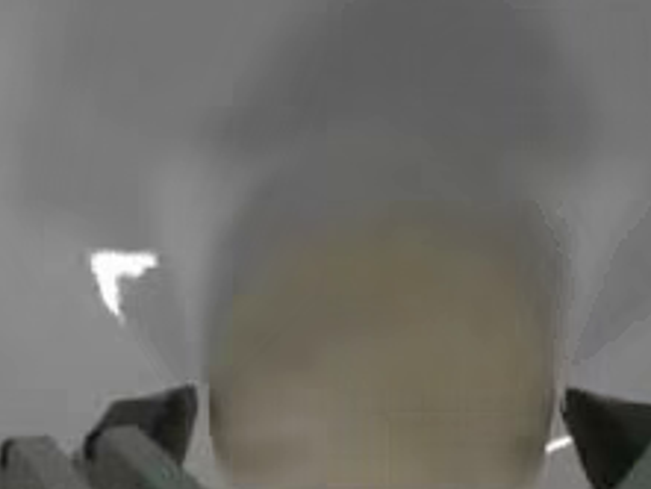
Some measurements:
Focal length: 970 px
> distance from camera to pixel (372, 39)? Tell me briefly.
Somewhere near 23.3 cm.
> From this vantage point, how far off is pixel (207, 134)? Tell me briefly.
23.6 cm or so.
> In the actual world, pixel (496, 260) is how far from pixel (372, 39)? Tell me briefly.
Close to 6.2 cm.
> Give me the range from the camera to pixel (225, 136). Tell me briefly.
Close to 23.7 cm.
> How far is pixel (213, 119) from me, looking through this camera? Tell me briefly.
The camera is 23.5 cm from pixel (213, 119).
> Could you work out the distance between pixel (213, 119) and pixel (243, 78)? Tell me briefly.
Around 1.2 cm.
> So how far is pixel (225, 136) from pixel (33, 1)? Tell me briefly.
~5.6 cm
